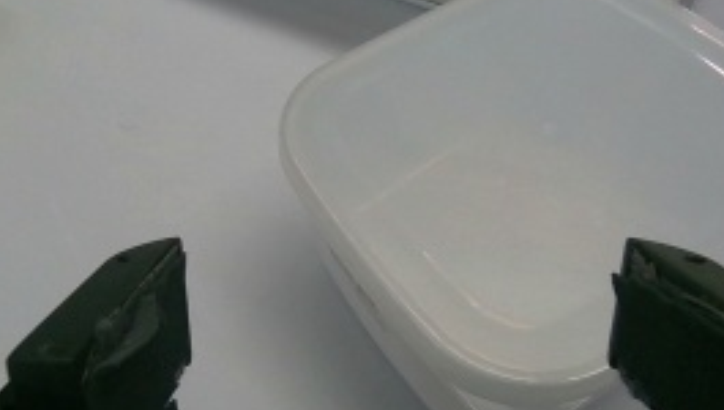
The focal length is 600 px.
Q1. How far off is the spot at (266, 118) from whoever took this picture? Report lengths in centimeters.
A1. It's roughly 25.7 cm from the lens.

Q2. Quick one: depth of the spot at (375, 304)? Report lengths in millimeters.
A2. Depth: 143 mm.

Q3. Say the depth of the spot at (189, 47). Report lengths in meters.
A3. Its depth is about 0.287 m.

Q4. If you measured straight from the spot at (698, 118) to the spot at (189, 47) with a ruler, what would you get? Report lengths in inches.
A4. ~8.6 in

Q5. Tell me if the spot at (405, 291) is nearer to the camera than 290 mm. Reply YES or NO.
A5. YES

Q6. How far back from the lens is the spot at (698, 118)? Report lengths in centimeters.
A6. About 16.9 cm from the camera.

